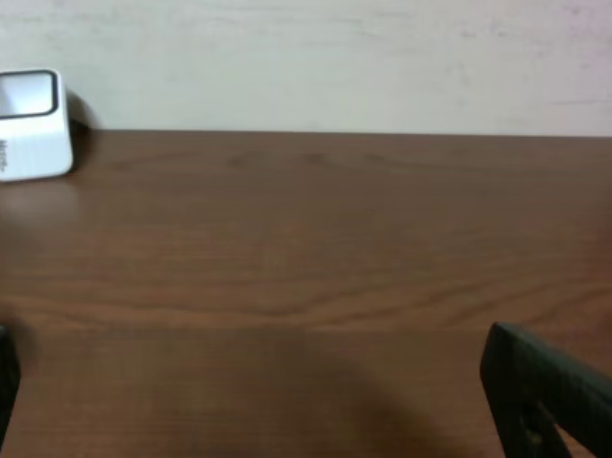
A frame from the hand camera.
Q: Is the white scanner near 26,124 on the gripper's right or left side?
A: Left.
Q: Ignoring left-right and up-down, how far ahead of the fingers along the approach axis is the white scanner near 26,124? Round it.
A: ~0.38 metres.
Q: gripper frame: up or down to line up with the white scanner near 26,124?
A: Down.
